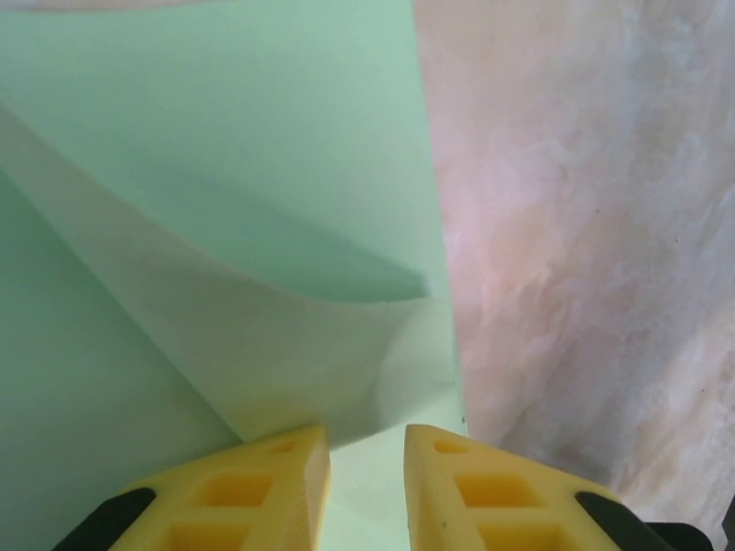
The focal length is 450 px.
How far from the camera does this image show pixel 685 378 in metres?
0.207

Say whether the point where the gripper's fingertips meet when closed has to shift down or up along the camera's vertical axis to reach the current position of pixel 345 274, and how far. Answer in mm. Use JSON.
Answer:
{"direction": "up", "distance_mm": 35}

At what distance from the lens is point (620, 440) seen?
181 millimetres

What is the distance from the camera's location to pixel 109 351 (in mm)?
68

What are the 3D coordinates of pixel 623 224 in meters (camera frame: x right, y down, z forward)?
(0.086, -0.018, 0.146)

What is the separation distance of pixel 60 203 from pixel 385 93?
2.27 inches

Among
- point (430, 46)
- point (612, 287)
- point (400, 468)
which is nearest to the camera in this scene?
point (430, 46)

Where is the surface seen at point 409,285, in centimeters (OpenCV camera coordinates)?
(1.1, 0.1, 10.0)

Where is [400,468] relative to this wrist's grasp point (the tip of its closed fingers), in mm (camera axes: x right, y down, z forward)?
(9, 12, 17)

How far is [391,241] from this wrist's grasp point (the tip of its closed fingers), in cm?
4.2

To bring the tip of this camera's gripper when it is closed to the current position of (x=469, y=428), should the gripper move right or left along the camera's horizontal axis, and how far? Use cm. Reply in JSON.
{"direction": "right", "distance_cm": 2.9}

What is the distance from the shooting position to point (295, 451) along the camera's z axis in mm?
76

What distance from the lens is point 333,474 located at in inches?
3.90

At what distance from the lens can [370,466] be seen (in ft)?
0.344

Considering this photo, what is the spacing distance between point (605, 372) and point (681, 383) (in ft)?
0.255

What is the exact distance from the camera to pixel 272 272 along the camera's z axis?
3.19 inches

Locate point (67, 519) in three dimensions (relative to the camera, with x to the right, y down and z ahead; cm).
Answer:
(-4.6, 3.8, 7.0)

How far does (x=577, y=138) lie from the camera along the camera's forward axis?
4.82 inches

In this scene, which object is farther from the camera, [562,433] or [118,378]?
[562,433]

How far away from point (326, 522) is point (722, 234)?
207mm

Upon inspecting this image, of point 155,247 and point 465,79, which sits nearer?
point 155,247

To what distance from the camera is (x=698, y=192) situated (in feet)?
0.570

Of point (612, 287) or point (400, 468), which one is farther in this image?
point (612, 287)

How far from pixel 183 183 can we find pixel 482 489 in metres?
0.067

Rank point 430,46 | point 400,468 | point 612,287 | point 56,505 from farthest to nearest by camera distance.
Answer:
point 612,287, point 400,468, point 430,46, point 56,505

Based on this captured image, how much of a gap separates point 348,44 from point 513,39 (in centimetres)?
4.5

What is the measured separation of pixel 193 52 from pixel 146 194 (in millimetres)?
22
